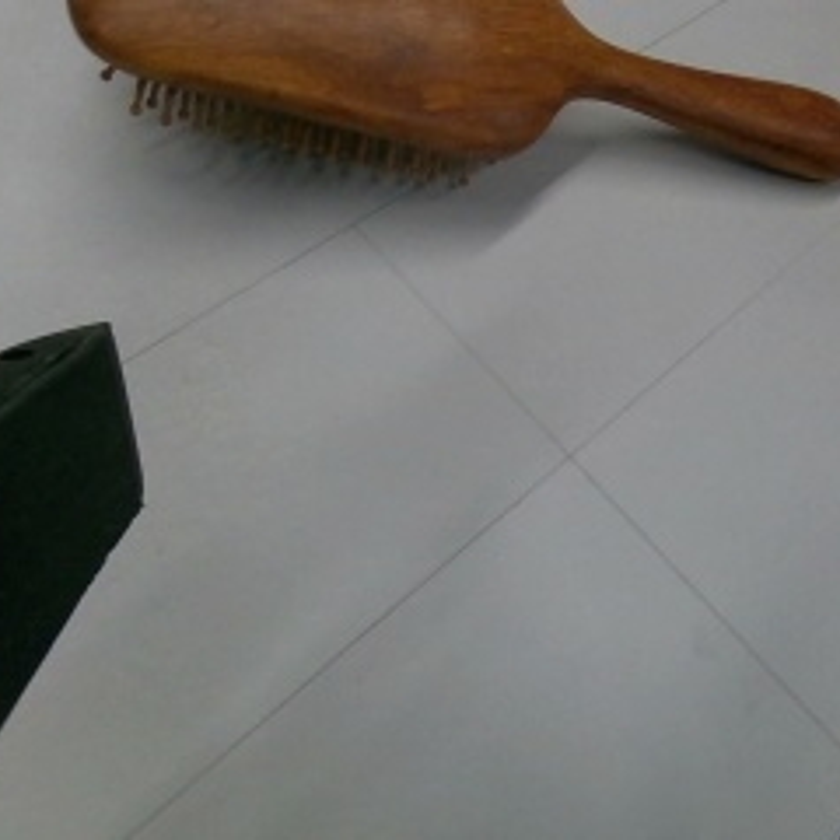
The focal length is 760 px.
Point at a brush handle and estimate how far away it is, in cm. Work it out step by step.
Location: (778, 124)
Endpoints: (710, 140), (728, 76)
Size in the image = sqrt((728 - 710)^2 + (140 - 76)^2) = 66 px
Real size: about 2.1 cm
Distance = focal length * real size / size in the image = 760 * 2.1 / 66 = 24.2 cm
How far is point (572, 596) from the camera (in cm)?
18.9
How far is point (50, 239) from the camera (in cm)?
20.7
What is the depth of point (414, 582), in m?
0.18
